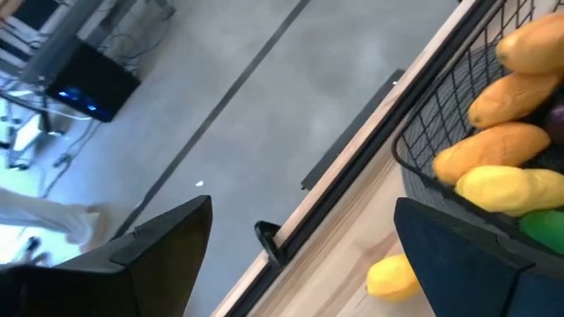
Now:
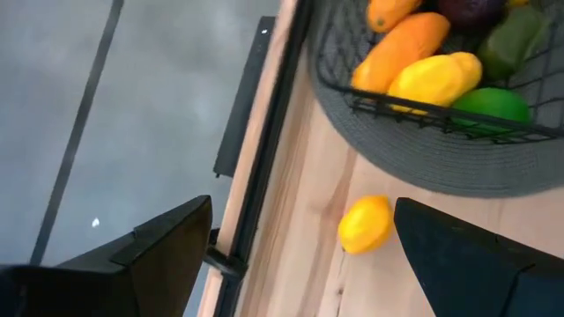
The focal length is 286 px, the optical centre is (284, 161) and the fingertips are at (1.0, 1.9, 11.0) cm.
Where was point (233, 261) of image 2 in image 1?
[280, 253]
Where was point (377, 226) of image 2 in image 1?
[400, 282]
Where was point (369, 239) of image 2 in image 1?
[390, 289]
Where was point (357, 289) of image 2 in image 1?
out of view
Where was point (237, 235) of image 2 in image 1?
[292, 236]
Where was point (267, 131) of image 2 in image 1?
[345, 171]
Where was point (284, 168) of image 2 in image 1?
[348, 203]
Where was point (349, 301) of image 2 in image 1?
out of view
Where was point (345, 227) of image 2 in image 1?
[375, 271]
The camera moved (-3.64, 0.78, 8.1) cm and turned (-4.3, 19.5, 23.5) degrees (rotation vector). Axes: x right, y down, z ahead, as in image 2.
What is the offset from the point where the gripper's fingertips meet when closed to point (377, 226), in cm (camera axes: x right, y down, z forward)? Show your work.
In image 1: (400, 282)
Lens distortion: small
Without the rotation = (400, 282) rotated by (4.3, -19.5, -23.5) degrees = (327, 217)
Parallax in x = 327 - 377 = -50 px
Pixels from centre = 327 - 284 = 43 px
Depth = (focal length · move right - pixels from centre · move ahead) / parallax = (286 · (-3.64) - 43 · 8.1) / (-50) = (-1041.04 - 348.3) / (-50) = -1389.34 / (-50) = 27.8 cm
Right of the camera = (x - centre x) · depth / focal length = (377 - 284) · 27.8 / 286 = 9.0 cm
Down from the camera = (y - centre y) · depth / focal length = (226 - 161) · 27.8 / 286 = 6.3 cm
Offset = (right, down, depth) - fingertips = (9.0, 6.3, 27.8) - (1.0, 1.9, 11.0) = (8.0, 4.4, 16.8) cm
Between the fingers? no
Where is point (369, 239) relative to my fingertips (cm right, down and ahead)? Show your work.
In image 1: (390, 289)
Lens distortion: small
Without the rotation = (390, 289) rotated by (4.3, -19.5, -23.5) degrees = (322, 227)
Parallax in x = 322 - 369 = -47 px
Pixels from centre = 322 - 284 = 38 px
Depth = (focal length · move right - pixels from centre · move ahead) / parallax = (286 · (-3.64) - 38 · 8.1) / (-47) = (-1041.04 - 307.8) / (-47) = -1348.84 / (-47) = 28.7 cm
Right of the camera = (x - centre x) · depth / focal length = (369 - 284) · 28.7 / 286 = 8.5 cm
Down from the camera = (y - centre y) · depth / focal length = (239 - 161) · 28.7 / 286 = 7.8 cm
Offset = (right, down, depth) - fingertips = (8.5, 7.8, 28.7) - (1.0, 1.9, 11.0) = (7.5, 5.9, 17.7) cm
Between the fingers? no
